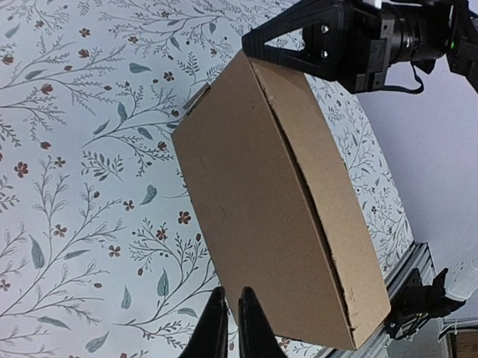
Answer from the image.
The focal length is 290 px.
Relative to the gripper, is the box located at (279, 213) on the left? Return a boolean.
False
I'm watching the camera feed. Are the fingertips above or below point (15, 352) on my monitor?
Above.
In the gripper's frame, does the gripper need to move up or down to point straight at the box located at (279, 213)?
Down.
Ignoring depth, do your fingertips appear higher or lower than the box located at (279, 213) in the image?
Lower.
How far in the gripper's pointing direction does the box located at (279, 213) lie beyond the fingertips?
11.6 centimeters.
